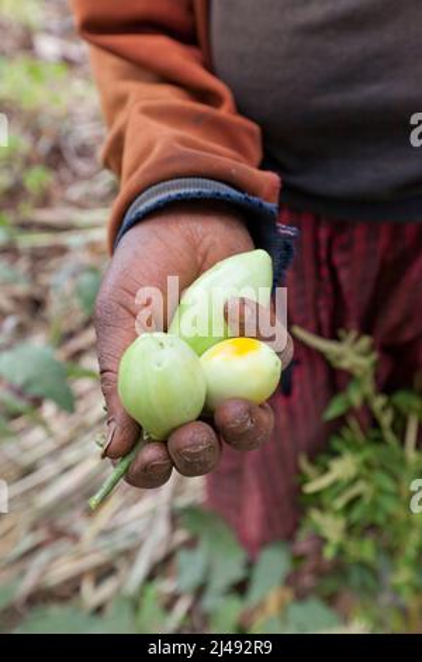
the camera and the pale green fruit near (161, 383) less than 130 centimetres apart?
yes

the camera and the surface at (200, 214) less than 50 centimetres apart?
no

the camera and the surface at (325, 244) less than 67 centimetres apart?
no

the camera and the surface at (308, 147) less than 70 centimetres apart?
no

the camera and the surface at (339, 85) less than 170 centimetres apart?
yes

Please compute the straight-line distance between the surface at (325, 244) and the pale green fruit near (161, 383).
roughly 33.2 centimetres

